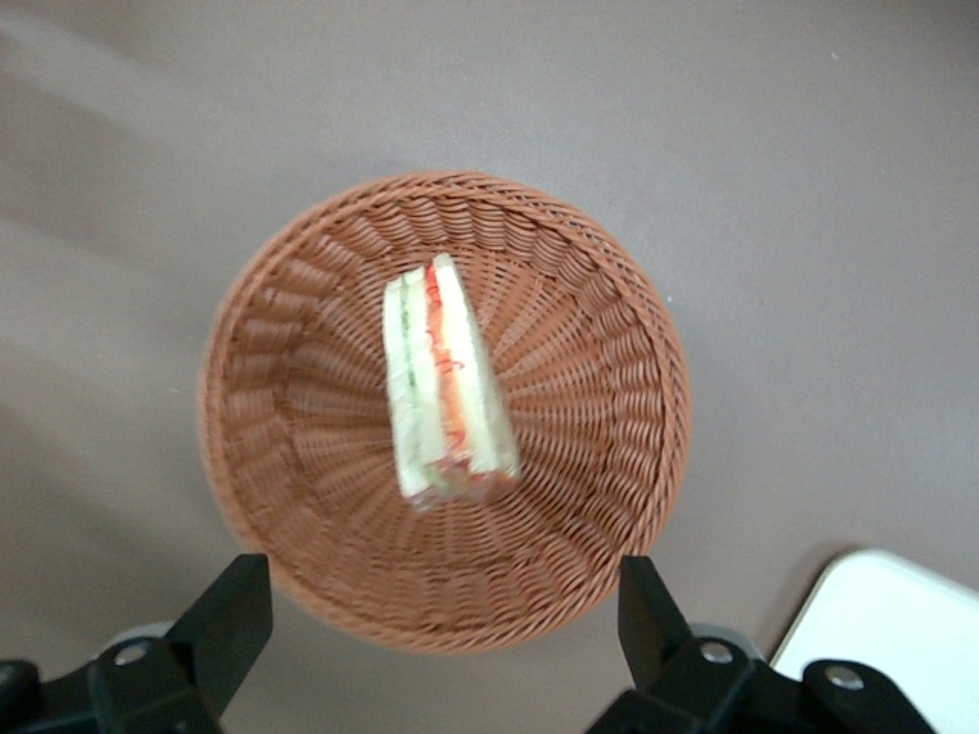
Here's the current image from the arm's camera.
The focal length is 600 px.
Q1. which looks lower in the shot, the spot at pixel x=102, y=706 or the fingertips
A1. the spot at pixel x=102, y=706

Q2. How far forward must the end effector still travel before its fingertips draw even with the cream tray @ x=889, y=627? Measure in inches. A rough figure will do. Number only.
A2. 9

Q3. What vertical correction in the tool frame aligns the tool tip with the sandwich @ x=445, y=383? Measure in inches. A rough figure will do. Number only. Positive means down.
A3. -1

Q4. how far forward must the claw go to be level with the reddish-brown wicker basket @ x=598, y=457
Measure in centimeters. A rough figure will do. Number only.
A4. 23

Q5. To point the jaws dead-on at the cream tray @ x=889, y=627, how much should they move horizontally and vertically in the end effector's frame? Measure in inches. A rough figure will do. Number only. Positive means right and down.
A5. [12, 7]

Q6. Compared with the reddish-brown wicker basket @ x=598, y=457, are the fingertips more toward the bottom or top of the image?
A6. bottom

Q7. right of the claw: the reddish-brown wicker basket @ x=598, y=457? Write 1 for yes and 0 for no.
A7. 1

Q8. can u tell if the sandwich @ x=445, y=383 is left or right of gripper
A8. left

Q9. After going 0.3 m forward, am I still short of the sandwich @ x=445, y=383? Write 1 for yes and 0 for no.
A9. 0

